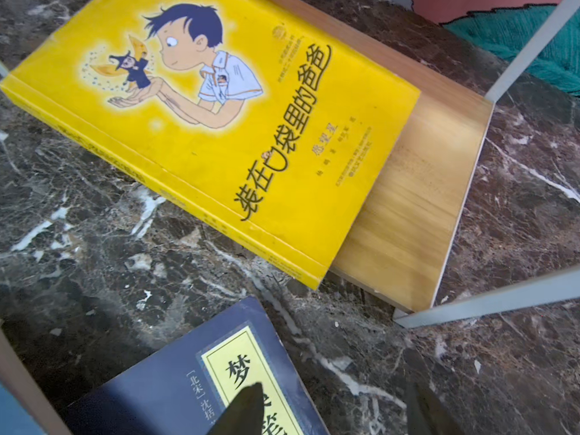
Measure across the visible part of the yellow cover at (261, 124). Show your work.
Physical span ≈ 20.7 cm
Endpoints: (78, 12), (369, 191)
Span in the image = sqrt((369 - 78)^2 + (191 - 12)^2) = 342 px
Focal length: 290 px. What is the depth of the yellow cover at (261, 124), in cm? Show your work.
Depth = focal length * physical span / span in the image = 290 * 20.7 / 342 = 17.6 cm
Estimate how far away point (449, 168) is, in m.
0.227
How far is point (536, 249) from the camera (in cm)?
26.1
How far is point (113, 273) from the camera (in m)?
0.199
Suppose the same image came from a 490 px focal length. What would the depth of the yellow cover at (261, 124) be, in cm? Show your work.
Depth = focal length * physical span / span in the image = 490 * 20.7 / 342 = 29.7 cm
